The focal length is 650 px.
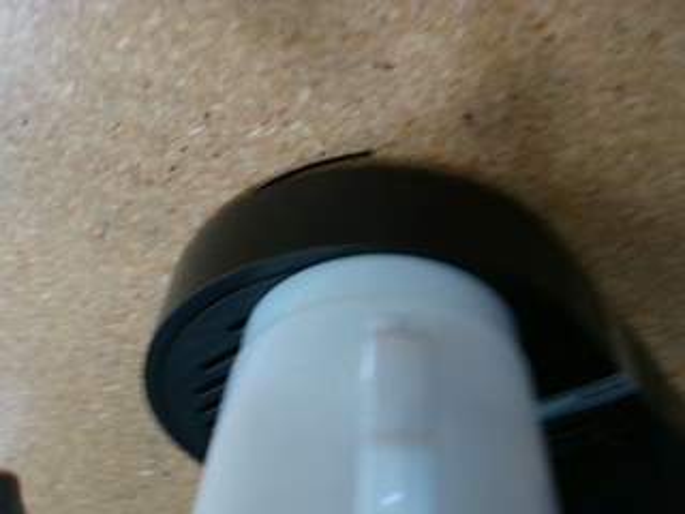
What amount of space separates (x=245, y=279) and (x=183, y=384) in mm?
45

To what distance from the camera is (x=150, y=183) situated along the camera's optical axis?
0.532ft

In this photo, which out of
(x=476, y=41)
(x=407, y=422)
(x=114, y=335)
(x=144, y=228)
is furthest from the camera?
(x=114, y=335)

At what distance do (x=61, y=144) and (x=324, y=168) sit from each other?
2.44 inches

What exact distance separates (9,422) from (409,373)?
0.629 ft

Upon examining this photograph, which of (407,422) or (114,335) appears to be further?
(114,335)

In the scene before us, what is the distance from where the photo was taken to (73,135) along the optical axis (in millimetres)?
153

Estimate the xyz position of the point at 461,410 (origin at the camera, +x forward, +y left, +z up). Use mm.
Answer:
(115, -19, -27)

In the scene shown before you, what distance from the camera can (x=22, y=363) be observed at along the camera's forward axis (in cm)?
21.7

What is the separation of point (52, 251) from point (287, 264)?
0.264ft

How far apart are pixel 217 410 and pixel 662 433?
0.388 ft

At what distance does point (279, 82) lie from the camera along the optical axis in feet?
0.46

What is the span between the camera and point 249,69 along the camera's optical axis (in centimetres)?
14.0

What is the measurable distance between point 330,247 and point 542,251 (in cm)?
5.1

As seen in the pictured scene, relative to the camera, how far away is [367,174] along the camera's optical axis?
0.15 metres

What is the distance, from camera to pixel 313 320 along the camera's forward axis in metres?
0.13

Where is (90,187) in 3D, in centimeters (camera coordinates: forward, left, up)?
(16.4, 6.5, 1.7)

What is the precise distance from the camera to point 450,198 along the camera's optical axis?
0.15 metres

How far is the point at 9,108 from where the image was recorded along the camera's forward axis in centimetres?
14.9

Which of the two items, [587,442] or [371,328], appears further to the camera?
[587,442]

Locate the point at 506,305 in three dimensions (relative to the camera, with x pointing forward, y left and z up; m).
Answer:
(0.143, -0.033, -0.011)

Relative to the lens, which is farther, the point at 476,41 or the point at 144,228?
the point at 144,228

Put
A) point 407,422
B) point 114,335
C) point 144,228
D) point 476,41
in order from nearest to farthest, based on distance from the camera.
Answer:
point 407,422 < point 476,41 < point 144,228 < point 114,335
